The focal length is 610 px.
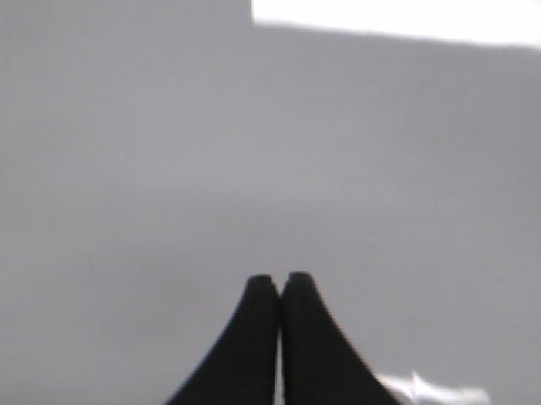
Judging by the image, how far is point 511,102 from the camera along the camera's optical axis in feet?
0.602

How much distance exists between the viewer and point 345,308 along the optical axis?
18.0cm

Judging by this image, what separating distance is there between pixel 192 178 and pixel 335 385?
118 mm

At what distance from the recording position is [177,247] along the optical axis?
0.186m

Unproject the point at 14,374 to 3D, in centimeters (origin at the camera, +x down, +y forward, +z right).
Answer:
(5.0, 18.5, -7.4)

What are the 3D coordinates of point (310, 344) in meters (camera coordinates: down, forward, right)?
(0.020, 0.089, 0.006)

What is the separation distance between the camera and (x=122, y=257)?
7.36 inches

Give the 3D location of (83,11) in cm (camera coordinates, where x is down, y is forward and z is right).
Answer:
(-6.3, 19.9, -6.2)

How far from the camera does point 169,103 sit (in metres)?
0.192

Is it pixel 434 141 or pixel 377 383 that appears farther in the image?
pixel 434 141

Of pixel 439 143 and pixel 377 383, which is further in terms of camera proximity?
pixel 439 143

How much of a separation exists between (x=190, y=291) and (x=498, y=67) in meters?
0.116

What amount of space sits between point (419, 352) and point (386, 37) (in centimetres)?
9.5

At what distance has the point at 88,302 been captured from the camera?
0.610 feet

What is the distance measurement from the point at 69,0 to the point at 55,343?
4.29 inches

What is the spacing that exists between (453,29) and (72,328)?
0.148 m

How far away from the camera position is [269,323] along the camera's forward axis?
0.310 feet

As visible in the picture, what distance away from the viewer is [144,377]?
0.182m

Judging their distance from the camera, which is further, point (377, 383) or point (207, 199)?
point (207, 199)

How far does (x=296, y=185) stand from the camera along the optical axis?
0.609 ft

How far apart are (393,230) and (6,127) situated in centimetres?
12.6
